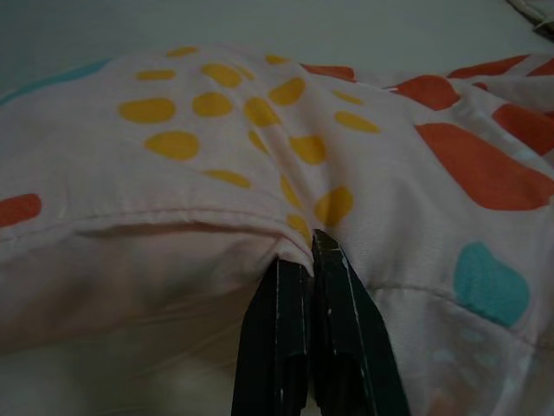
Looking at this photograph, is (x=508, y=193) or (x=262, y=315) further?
(x=508, y=193)

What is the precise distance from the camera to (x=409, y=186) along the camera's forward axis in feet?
0.368

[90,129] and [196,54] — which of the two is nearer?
[90,129]

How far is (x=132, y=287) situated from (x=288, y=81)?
0.341ft

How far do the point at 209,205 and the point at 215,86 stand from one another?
6.6 centimetres

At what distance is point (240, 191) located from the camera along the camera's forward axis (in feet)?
0.302

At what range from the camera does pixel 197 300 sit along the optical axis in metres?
0.095

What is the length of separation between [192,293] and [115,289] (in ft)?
0.067

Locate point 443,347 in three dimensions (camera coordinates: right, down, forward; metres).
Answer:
(0.043, 0.037, 0.093)

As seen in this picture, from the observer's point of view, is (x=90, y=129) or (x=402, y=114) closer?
(x=90, y=129)

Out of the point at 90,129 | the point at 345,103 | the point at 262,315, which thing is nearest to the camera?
the point at 262,315

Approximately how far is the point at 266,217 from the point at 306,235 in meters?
0.013

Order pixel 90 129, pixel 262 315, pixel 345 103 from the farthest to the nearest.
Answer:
pixel 345 103 → pixel 90 129 → pixel 262 315

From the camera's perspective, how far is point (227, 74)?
0.140m

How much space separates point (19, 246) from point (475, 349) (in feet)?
0.386

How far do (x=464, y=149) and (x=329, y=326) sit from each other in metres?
0.110

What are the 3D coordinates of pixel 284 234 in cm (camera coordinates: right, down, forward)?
(0.1, 0.7, 8.5)

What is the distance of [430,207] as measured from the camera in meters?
0.107

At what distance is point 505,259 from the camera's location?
0.102m

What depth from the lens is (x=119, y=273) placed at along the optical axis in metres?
0.089

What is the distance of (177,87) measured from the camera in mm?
129

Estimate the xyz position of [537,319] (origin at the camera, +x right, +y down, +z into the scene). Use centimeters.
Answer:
(7.2, 3.1, 9.8)

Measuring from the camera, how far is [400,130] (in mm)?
140
